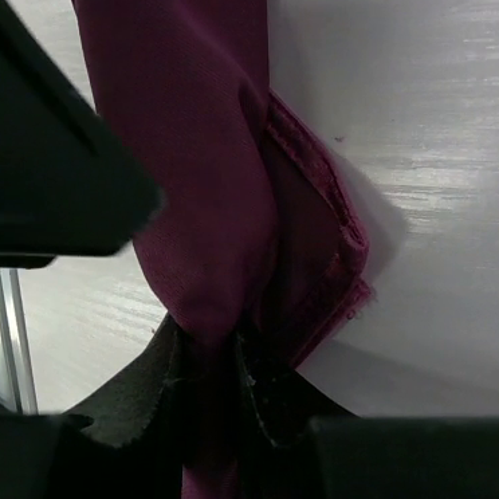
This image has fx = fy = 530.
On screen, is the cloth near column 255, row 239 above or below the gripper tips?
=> above
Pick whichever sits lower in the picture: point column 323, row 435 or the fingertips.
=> point column 323, row 435
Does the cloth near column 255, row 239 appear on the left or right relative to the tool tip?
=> right
